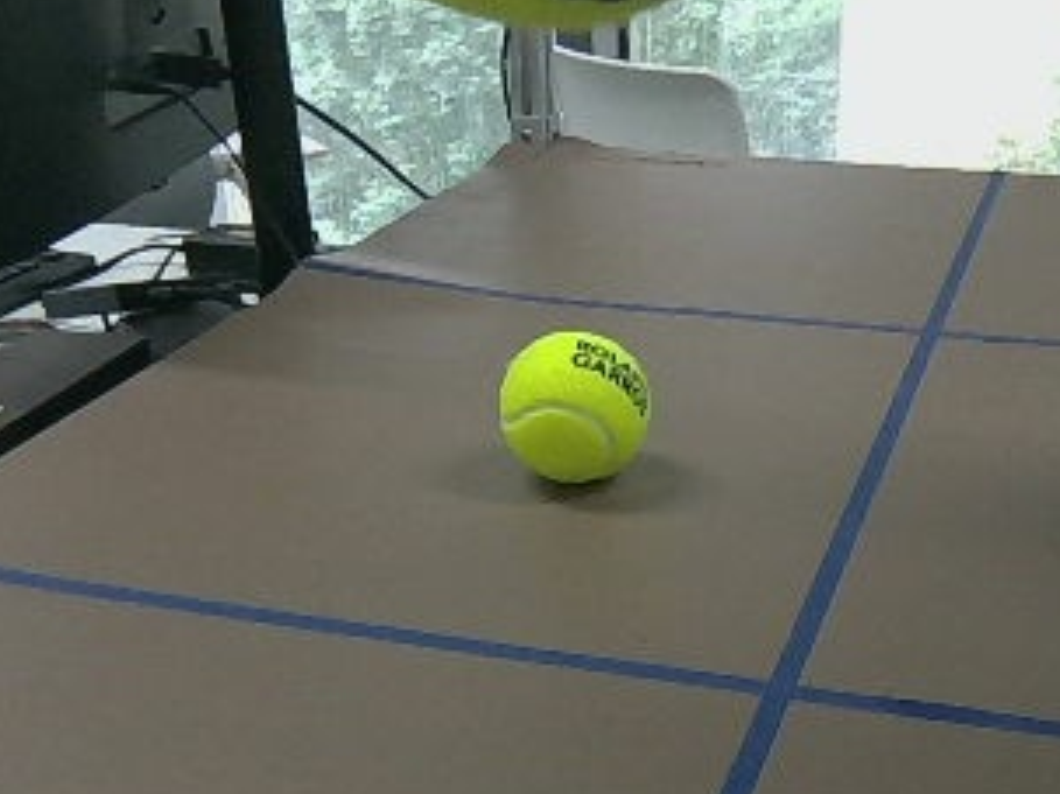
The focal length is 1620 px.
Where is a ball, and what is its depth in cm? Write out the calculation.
Position in the image: (575, 390)
Edge pixels: (502, 407), (648, 407)
Size in pixels = 648 - 502 = 146 px
Real size ~ 6.5 cm
Distance from the camera = focal length * real size / size in pixels = 1620 * 6.5 / 146 = 72.1 cm
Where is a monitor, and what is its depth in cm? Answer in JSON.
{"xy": [92, 1], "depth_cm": 99.6}
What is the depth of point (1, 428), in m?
0.893
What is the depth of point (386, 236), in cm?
110.9
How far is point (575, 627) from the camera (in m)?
0.622
